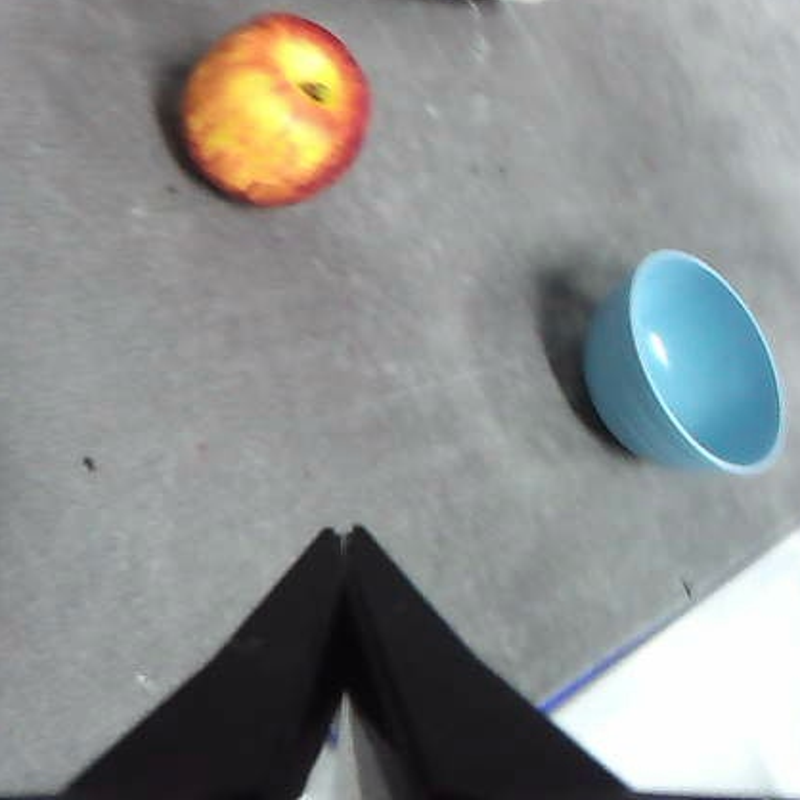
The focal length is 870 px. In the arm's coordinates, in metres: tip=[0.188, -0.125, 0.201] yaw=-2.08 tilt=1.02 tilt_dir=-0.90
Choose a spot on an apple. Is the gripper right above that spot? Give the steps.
Apple: at (278, 92)
Going straight down, the gripper lands at: (20, 725)
Error right in the picture ≈ 0.035 m
Error up in the picture ≈ 0.214 m
Picture right, in the arm's axes = (cos(yaw), sin(yaw)) = (cos(-2.08), sin(-2.08)) = (-0.487, -0.873)
Picture up, in the arm's axes = (-sin(yaw), cos(yaw)) = (0.873, -0.487)
Move = error right × picture right + error up × picture up = 0.035 × (-0.487, -0.873) + 0.214 × (0.873, -0.487) = (0.170, -0.135) m
Goal = tip + move = (0.188, -0.125) + (0.170, -0.135) = (0.358, -0.260) m
Distance to move = √(0.170² + (-0.135)²) = 0.217 m
Lined up (within 0.02 m)? 0.217 ≥ 0.02, so no
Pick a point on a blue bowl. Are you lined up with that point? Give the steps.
Blue bowl: at (682, 374)
Going straight down, the gripper lands at: (20, 725)
Error right in the picture ≈ 0.332 m
Error up in the picture ≈ 0.209 m
Picture right, in the arm's axes = (cos(yaw), sin(yaw)) = (cos(-2.08), sin(-2.08)) = (-0.487, -0.873)
Picture up, in the arm's axes = (-sin(yaw), cos(yaw)) = (0.873, -0.487)
Move = error right × picture right + error up × picture up = 0.332 × (-0.487, -0.873) + 0.209 × (0.873, -0.487) = (0.021, -0.392) m
Goal = tip + move = (0.188, -0.125) + (0.021, -0.392) = (0.209, -0.517) m
Distance to move = √(0.021² + (-0.392)²) = 0.393 m
Lined up (within 0.02 m)? 0.393 ≥ 0.02, so no
